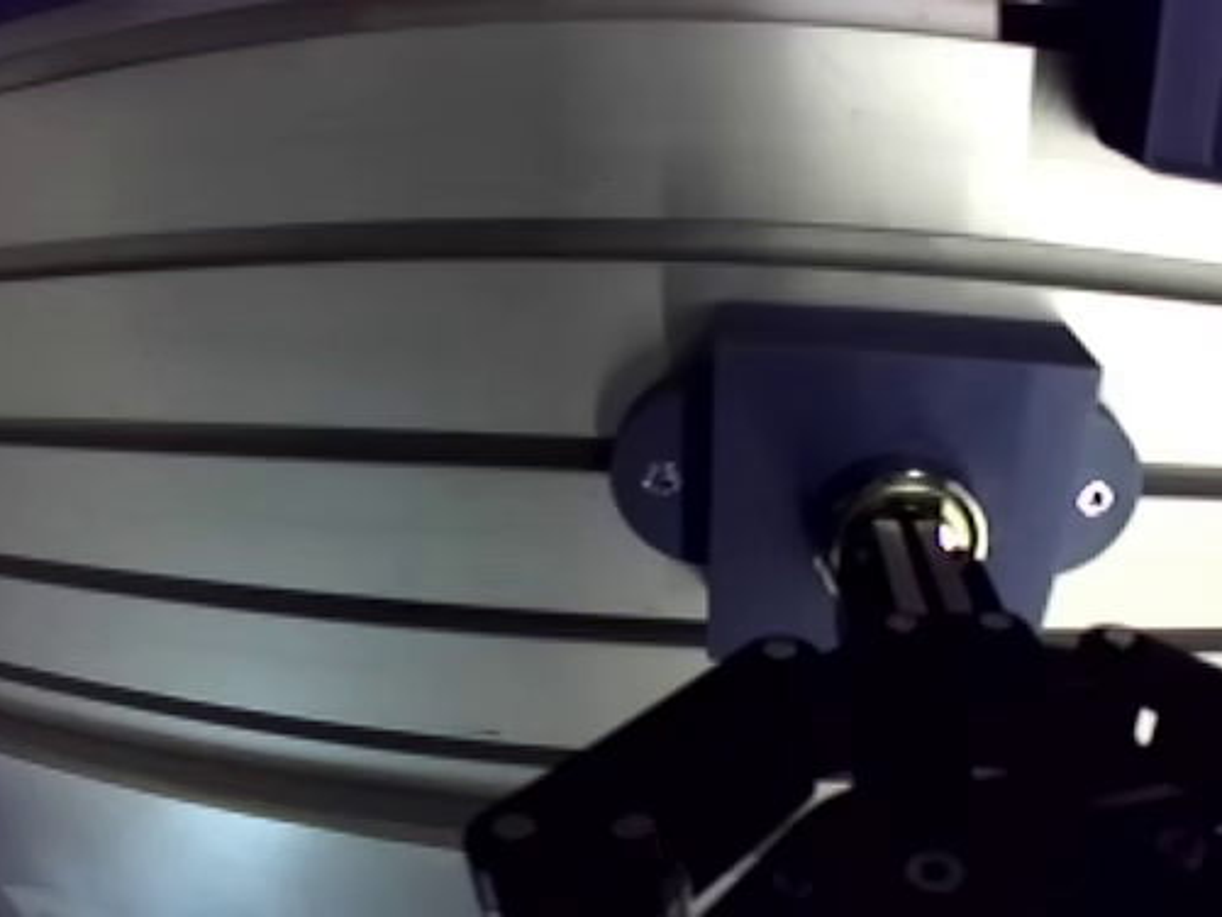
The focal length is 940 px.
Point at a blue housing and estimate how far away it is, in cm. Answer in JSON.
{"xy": [893, 403], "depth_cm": 17.6}
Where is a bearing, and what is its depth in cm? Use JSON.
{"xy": [901, 481], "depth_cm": 17.7}
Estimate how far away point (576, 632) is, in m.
0.24
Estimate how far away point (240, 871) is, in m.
0.28
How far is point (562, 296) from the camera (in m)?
0.19
